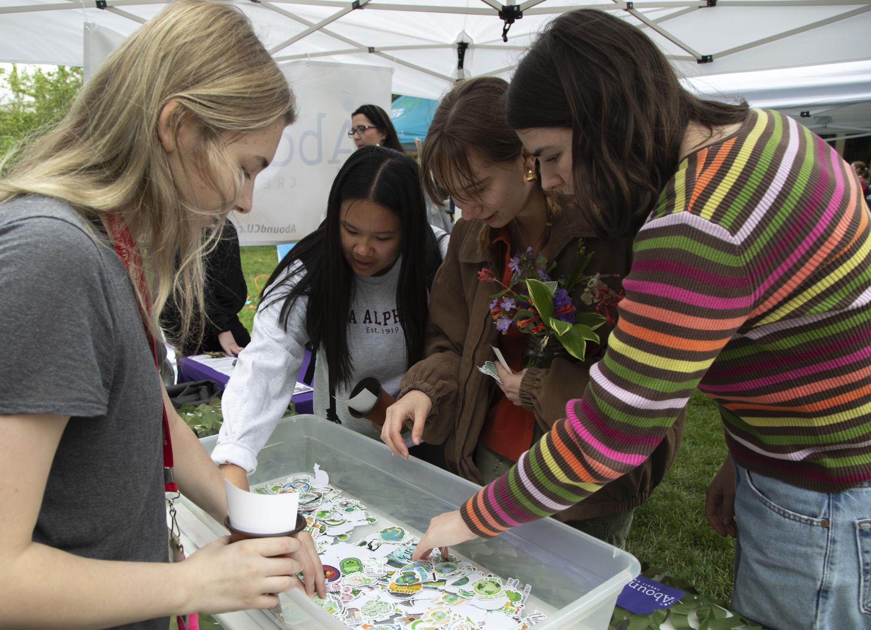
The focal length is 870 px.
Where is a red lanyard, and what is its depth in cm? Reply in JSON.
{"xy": [137, 266], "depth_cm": 105.3}
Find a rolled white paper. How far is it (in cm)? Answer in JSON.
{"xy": [261, 510], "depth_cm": 110.4}
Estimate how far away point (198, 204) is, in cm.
108.6
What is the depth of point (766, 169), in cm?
108.3
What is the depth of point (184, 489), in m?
1.354
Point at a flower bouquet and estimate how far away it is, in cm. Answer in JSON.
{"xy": [551, 303], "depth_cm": 147.5}
